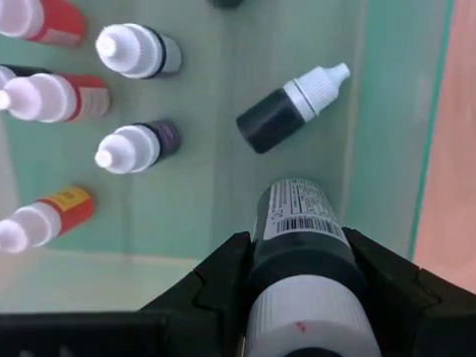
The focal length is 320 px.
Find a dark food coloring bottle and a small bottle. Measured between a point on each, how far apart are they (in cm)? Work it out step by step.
Dark food coloring bottle: pixel (140, 144), depth ≈ 12.6 cm
Small bottle: pixel (295, 104), depth ≈ 12.6 cm
Gap across the image ≈ 6.2 cm
Depth gap = 12.6 − 12.6 = 0.0 cm
Distance = √(gap across the image² + depth gap²) = √(6.2² + 0.0²) = 6.2 cm
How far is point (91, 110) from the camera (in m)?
0.135
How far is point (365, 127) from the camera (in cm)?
14.0
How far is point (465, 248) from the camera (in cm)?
15.3
